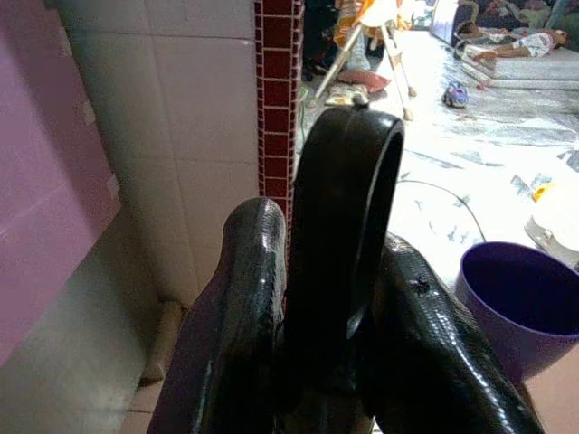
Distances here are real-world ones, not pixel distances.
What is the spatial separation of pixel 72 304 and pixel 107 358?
0.556 ft

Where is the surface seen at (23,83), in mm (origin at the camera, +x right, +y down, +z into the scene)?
(-336, -165, 462)

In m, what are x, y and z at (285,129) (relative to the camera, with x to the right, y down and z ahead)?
(-0.013, -0.161, 0.693)

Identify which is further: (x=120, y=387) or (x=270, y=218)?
(x=120, y=387)

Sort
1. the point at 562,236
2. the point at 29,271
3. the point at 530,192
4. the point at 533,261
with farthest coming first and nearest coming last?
the point at 530,192, the point at 562,236, the point at 533,261, the point at 29,271

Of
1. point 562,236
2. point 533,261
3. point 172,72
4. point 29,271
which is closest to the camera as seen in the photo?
point 29,271

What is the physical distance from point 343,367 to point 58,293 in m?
0.585

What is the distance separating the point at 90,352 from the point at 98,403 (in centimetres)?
11.0

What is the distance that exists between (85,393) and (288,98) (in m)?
0.609

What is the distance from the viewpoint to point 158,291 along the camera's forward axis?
1.003 metres

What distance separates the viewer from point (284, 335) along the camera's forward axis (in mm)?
66

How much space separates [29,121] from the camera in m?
0.471

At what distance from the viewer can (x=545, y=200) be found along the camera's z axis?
4.537 ft

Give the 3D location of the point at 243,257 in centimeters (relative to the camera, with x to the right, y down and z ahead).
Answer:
(-0.9, 0.8, 7.1)

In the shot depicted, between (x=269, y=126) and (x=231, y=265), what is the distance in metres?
0.647

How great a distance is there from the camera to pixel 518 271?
89.1 centimetres

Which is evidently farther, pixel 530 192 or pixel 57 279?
pixel 530 192

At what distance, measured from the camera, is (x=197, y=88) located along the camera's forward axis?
665 millimetres

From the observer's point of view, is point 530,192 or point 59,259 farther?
point 530,192

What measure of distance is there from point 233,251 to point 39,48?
576mm

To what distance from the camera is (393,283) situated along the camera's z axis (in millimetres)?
66

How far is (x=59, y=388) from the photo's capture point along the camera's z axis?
544mm

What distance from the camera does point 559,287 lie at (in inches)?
32.96
